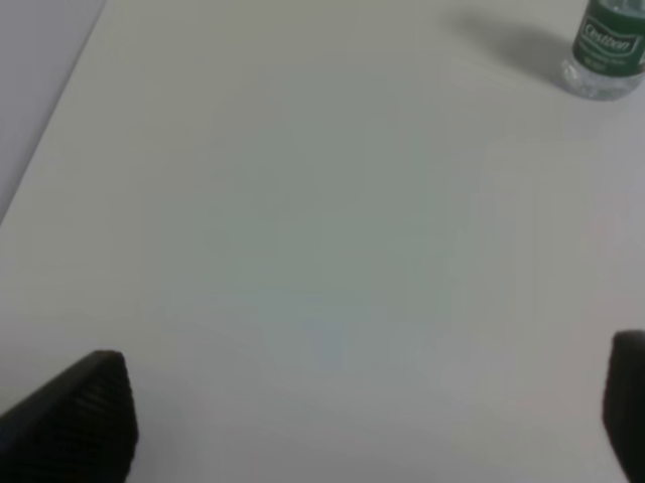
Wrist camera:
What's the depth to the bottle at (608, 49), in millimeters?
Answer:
It's about 432mm away.
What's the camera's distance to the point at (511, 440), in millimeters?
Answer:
The camera is 314mm from the point at (511, 440).
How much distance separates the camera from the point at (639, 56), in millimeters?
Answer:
Somewhere near 431mm.
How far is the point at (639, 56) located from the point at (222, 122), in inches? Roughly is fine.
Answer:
My estimate is 12in.
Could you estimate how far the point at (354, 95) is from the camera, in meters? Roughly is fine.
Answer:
The point at (354, 95) sits about 0.49m away.
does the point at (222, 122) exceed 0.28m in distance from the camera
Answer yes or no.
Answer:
Yes
